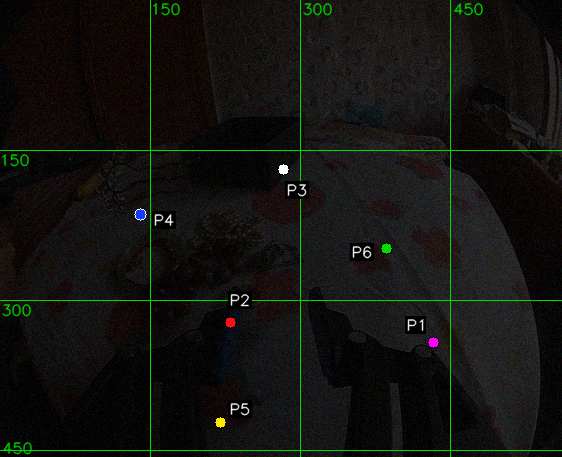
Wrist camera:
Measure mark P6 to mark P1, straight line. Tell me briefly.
Somewhere around 8.9 cm.
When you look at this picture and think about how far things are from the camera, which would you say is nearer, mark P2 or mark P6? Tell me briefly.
Mark P2.
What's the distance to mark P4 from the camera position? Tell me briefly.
24.6 cm from the camera.
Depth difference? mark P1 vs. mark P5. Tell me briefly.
Depth difference is 2.3 cm.
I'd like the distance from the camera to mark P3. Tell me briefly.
About 26.7 cm from the camera.
